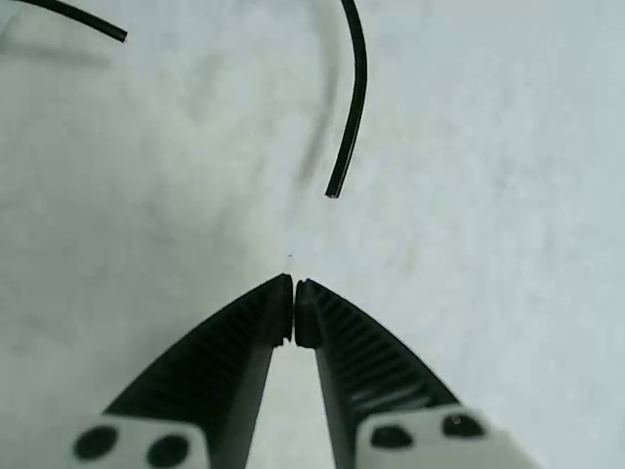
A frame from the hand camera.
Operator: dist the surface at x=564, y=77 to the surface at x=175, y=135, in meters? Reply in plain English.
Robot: It's about 0.172 m.
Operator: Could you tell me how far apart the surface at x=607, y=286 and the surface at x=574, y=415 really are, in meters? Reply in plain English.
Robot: It's about 0.057 m.
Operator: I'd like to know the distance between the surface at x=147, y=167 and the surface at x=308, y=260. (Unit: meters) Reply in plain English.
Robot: Roughly 0.069 m.
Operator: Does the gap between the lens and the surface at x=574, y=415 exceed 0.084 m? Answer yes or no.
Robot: Yes.
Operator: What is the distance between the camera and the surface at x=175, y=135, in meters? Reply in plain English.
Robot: Estimated at 0.168 m.
